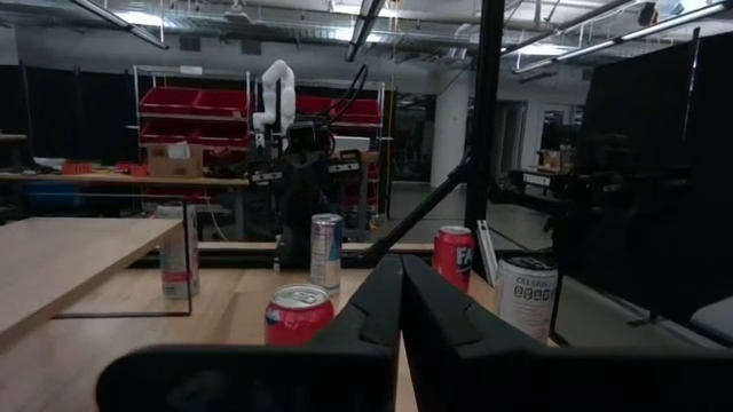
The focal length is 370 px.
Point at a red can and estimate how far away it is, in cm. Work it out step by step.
Position in the image: (451, 251)
Opposite edges: (433, 257), (471, 259)
Apparent size = sqrt((471 - 433)^2 + (259 - 257)^2) = 38 px
Real size: about 6.3 cm
Depth = focal length * real size / apparent size = 370 * 6.3 / 38 = 61.3 cm
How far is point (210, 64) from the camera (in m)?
4.398
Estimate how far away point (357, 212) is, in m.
3.682
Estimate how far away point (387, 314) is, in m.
0.069
